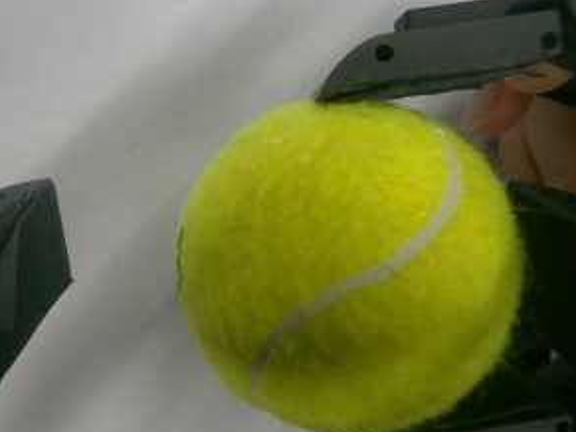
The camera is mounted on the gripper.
1. the surface at x=64, y=401 vs the surface at x=547, y=320, which is further away
When the surface at x=64, y=401 and the surface at x=547, y=320 are compared by camera distance, the farther is the surface at x=64, y=401.
2. Are the camera and the surface at x=60, y=183 separated by more than 6 cm? Return a boolean.
true
3. I'd like the distance from the camera to the surface at x=10, y=314.
The surface at x=10, y=314 has a depth from the camera of 6.7 cm.
4. Need depth of the surface at x=135, y=111 from the camera.
The estimated depth of the surface at x=135, y=111 from the camera is 13.9 cm.
5. Calculate the distance from the surface at x=96, y=294 to the surface at x=60, y=183.
The actual distance between the surface at x=96, y=294 and the surface at x=60, y=183 is close to 3.9 cm.
6. Depth of the surface at x=96, y=294 from the viewer?
Measured from the camera, the surface at x=96, y=294 is 14.1 cm away.
7. What's the depth to the surface at x=80, y=393?
From where the picture was taken, the surface at x=80, y=393 is about 14.2 cm away.
8. Taking depth into account, what's the distance between the surface at x=10, y=314 and the surface at x=547, y=320?
The distance from the surface at x=10, y=314 to the surface at x=547, y=320 is 9.3 cm.
